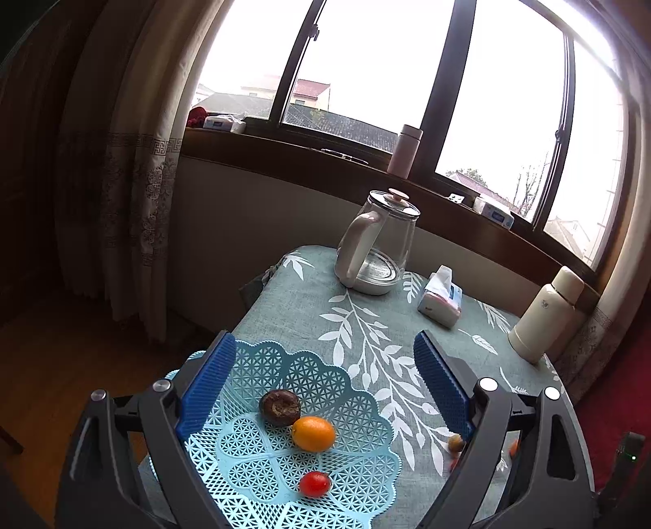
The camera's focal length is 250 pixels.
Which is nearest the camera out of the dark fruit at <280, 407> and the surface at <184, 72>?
The dark fruit at <280, 407>, I think.
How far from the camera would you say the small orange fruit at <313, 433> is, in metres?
I'd estimate 0.193m.
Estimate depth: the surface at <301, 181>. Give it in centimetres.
Roughly 71.7cm from the viewpoint.
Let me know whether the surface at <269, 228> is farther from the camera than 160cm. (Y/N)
N
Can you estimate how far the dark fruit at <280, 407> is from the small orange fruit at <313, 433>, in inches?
Around 1.7in.
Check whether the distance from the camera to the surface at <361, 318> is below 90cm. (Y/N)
Y
